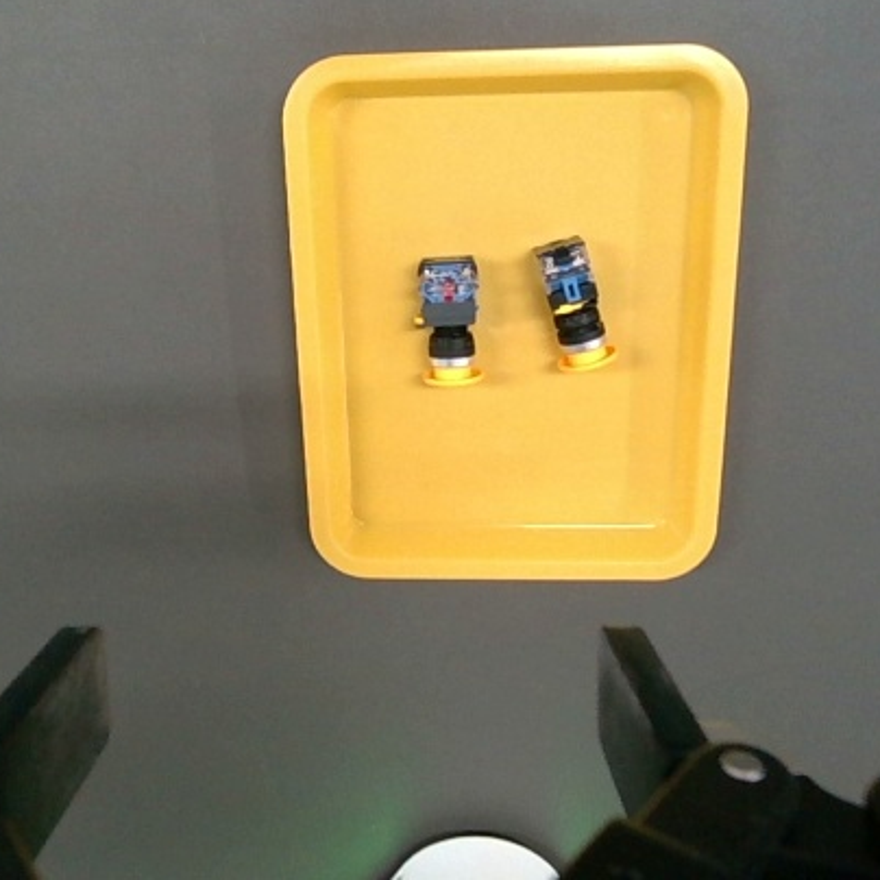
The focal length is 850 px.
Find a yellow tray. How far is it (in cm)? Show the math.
Location: (539, 471)
Edges: (515, 51), (515, 578)
Apparent size = 578 - 51 = 527 px
True size ≈ 33.6 cm
Distance from the camera = focal length * true size / apparent size = 850 * 33.6 / 527 = 54.2 cm
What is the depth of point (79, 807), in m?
0.686
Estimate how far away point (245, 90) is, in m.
0.519
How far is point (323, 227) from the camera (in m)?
0.519
